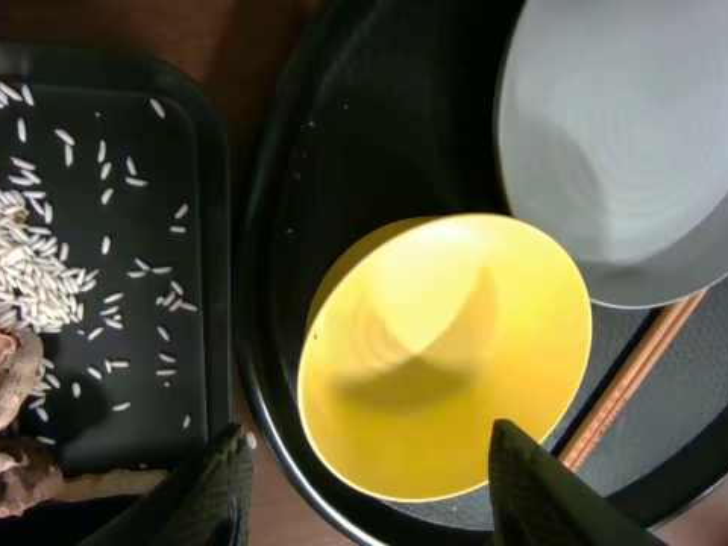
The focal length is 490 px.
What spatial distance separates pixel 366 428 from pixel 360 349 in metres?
0.034

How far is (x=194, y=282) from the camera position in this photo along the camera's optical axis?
0.642 feet

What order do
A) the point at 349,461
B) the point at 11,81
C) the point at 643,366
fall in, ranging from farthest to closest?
1. the point at 643,366
2. the point at 349,461
3. the point at 11,81

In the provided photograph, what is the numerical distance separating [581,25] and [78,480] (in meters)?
0.285

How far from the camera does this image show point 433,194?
0.213m

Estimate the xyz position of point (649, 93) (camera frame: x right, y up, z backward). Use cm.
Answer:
(13.3, 8.4, -22.5)

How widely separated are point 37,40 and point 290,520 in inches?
9.05

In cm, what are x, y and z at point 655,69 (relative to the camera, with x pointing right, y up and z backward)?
(13.4, 9.4, -22.2)

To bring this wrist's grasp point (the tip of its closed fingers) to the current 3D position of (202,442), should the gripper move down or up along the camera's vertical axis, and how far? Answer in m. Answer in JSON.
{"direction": "down", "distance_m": 0.041}

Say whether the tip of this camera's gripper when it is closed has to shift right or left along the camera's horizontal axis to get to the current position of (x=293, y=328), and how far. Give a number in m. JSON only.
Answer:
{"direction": "left", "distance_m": 0.031}

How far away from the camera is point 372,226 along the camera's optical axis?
0.209 metres

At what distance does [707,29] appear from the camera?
223mm

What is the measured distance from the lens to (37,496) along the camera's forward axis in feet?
0.579

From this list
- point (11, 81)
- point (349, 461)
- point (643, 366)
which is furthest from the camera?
point (643, 366)

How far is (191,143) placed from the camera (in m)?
0.180

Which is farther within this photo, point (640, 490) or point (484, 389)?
point (640, 490)

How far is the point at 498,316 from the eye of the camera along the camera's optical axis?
8.89 inches

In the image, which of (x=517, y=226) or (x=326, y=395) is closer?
(x=517, y=226)

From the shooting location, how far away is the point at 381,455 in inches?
8.28

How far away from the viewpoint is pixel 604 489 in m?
0.305

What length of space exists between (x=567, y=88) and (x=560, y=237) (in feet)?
0.222

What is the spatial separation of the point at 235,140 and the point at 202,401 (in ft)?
0.363

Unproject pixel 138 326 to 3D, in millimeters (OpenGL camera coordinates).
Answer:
(-89, -21, -195)

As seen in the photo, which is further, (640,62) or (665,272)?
(665,272)

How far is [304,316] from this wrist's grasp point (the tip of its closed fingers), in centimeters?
12.2

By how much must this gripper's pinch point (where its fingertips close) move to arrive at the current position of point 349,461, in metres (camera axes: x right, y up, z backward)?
(-0.006, -0.042, -0.103)

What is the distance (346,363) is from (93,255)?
0.361 feet
